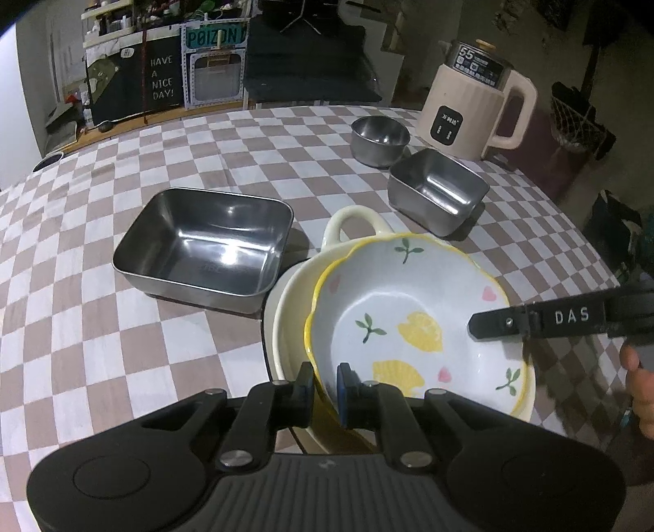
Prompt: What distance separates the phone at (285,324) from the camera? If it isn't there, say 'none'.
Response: none

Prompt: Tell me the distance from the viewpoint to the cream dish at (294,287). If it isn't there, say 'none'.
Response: 17.3 centimetres

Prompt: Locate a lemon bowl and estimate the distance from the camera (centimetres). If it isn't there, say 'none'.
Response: (413,311), 21.2 centimetres

